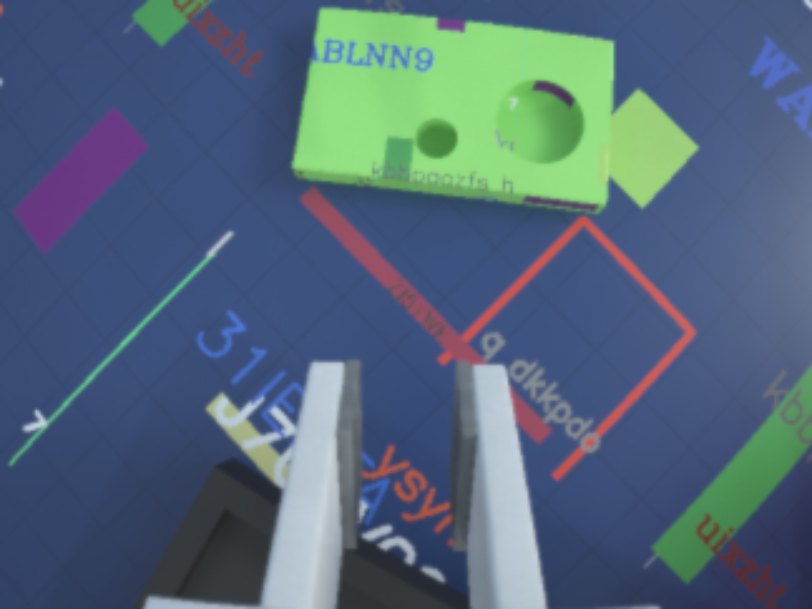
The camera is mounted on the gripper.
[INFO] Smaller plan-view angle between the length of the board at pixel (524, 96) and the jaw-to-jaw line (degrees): 6
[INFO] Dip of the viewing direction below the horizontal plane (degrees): 85
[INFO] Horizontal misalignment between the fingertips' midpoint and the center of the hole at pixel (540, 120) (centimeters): 7
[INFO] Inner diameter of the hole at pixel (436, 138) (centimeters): 1
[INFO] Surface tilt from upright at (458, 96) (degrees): 90
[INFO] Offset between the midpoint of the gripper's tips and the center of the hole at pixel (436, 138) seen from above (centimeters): 6
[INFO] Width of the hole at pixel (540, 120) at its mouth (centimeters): 2
